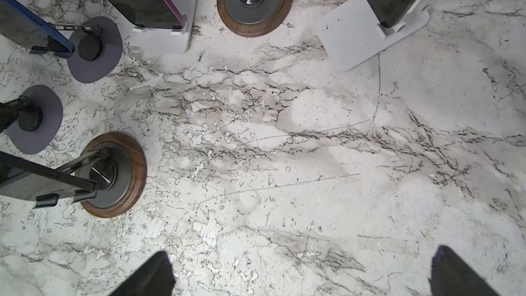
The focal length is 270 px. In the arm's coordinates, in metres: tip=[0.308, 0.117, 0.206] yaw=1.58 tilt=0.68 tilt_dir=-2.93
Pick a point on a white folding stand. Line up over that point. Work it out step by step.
White folding stand: pixel (353, 36)
Spot straight below the gripper: (318, 202)
Error right in the image ≈ 0.042 m
Error up in the image ≈ 0.165 m
Image right, in the arm's axes = (cos(yaw), sin(yaw)) = (cos(1.58), sin(1.58)) = (-0.009, 1.000)
Image up, in the arm's axes = (-sin(yaw), cos(yaw)) = (-1.000, -0.009)
Move = error right · image right + error up · image up = 0.042 · (-0.009, 1.000) + 0.165 · (-1.000, -0.009) = (-0.165, 0.041) m
New position = tip + move = (0.308, 0.117) + (-0.165, 0.041) = (0.143, 0.158) m
Distance to move = √((-0.165)² + 0.041²) = 0.170 m
Lined up to begin with (within 0.02 m)? 0.170 ≥ 0.02, so no
